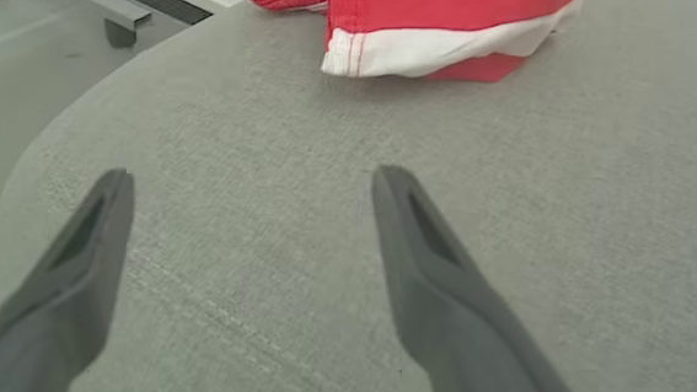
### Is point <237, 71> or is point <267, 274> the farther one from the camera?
point <237, 71>

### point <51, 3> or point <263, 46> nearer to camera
point <263, 46>

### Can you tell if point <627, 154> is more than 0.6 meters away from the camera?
no

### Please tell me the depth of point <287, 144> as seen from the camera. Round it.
0.27 meters

